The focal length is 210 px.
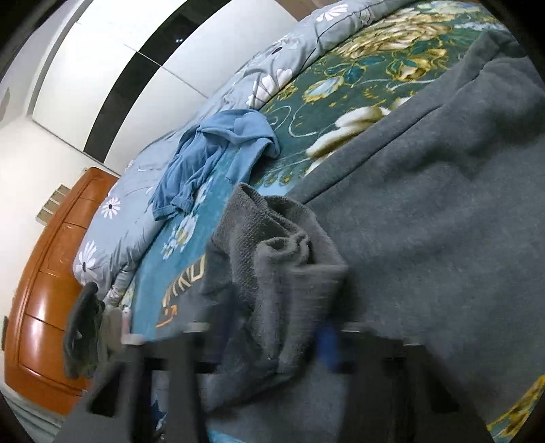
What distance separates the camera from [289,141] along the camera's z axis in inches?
9.93

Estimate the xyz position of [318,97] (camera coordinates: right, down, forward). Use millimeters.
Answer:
(68, -199, 251)

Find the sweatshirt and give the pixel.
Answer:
(273, 245)

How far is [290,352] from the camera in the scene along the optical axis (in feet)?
0.31

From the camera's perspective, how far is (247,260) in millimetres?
111

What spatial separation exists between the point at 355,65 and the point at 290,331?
35.3 cm

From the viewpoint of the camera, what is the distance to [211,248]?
15.0cm

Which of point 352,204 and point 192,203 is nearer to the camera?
point 352,204

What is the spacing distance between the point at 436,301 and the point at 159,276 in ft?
1.58

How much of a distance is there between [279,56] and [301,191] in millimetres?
432

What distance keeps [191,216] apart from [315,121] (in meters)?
0.30

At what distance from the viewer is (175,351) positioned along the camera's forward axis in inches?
2.43

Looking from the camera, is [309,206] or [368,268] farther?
[309,206]

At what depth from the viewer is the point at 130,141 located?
1408mm

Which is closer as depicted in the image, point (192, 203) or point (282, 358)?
point (282, 358)

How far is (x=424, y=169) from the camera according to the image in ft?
0.31

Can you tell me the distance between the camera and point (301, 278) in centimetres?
9.4

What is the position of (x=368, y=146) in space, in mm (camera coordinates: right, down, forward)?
(65, -59, 121)
